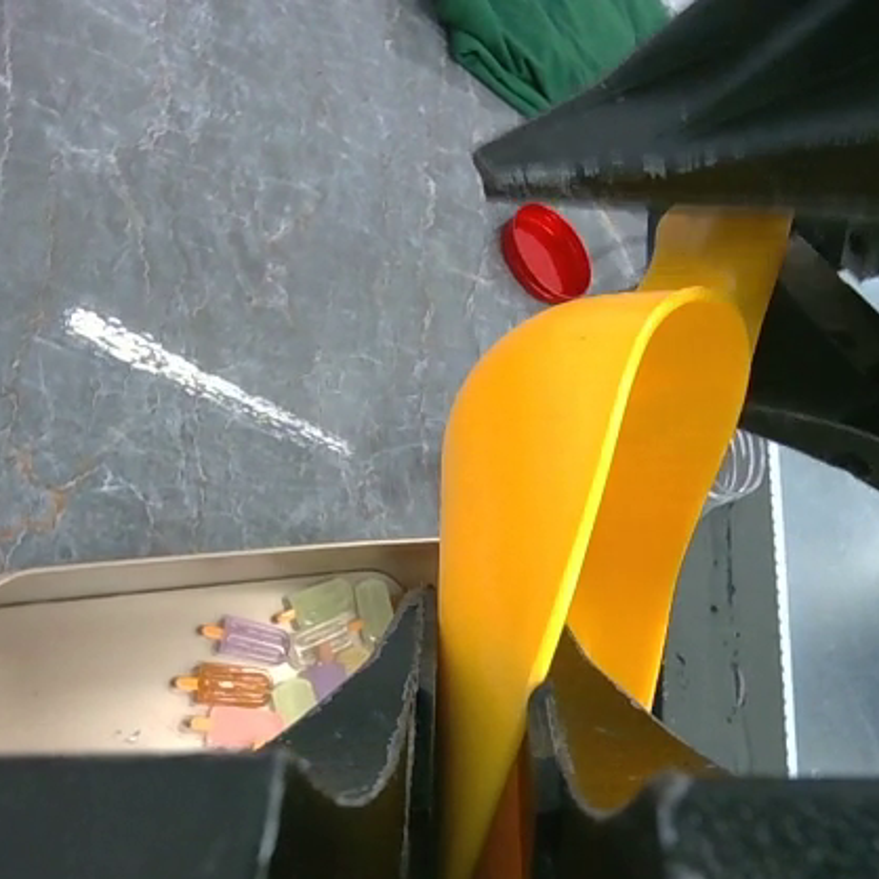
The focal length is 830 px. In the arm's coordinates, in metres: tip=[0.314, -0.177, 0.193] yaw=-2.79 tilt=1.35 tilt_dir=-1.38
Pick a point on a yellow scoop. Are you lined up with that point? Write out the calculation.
Yellow scoop: at (594, 421)
Where the gripper would land, going straight down: (175, 735)
Offset right in the picture ~ -0.015 m, ignoring height (the point only appears right of the landing spot because of the viewpoint)
Offset up in the picture ~ 0.013 m
Picture right, in the arm's axes = (cos(yaw), sin(yaw)) = (cos(-2.79), sin(-2.79)) = (-0.939, -0.344)
Picture up, in the arm's axes = (-sin(yaw), cos(yaw)) = (0.344, -0.939)
Move = offset right * picture right + offset up * picture up = -0.015 * (-0.939, -0.344) + 0.013 * (0.344, -0.939) = (0.019, -0.007) m
New position = tip + move = (0.314, -0.177) + (0.019, -0.007) = (0.333, -0.184) m
Length of the move = sqrt(0.019**2 + (-0.007)**2) = 0.02025 m
Lined up (within 0.02 m)? 0.02025 >= 0.02, so no
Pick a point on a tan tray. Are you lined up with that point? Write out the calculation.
Tan tray: at (55, 661)
Where the gripper would land, going straight down: (175, 735)
Offset right in the picture ~ -0.043 m
Offset up in the picture ~ 0.019 m
Picture right, in the arm's axes = (cos(yaw), sin(yaw)) = (cos(-2.79), sin(-2.79)) = (-0.939, -0.344)
Picture up, in the arm's axes = (-sin(yaw), cos(yaw)) = (0.344, -0.939)
Move = offset right * picture right + offset up * picture up = -0.043 * (-0.939, -0.344) + 0.019 * (0.344, -0.939) = (0.047, -0.003) m
New position = tip + move = (0.314, -0.177) + (0.047, -0.003) = (0.361, -0.180) m
Length of the move = sqrt(0.047**2 + (-0.003)**2) = 0.047 m
Lined up (within 0.02 m)? 0.047 >= 0.02, so no
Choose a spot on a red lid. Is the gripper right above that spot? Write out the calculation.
Red lid: at (547, 257)
Where the gripper would land, going straight down: (175, 735)
Offset right in the picture ~ 0.180 m
Offset up in the picture ~ 0.304 m
Picture right, in the arm's axes = (cos(yaw), sin(yaw)) = (cos(-2.79), sin(-2.79)) = (-0.939, -0.344)
Picture up, in the arm's axes = (-sin(yaw), cos(yaw)) = (0.344, -0.939)
Move = offset right * picture right + offset up * picture up = 0.180 * (-0.939, -0.344) + 0.304 * (0.344, -0.939) = (-0.064, -0.347) m
New position = tip + move = (0.314, -0.177) + (-0.064, -0.347) = (0.250, -0.524) m
Length of the move = sqrt((-0.064)**2 + (-0.347)**2) = 0.353 m
Lined up (within 0.02 m)? 0.353 >= 0.02, so no
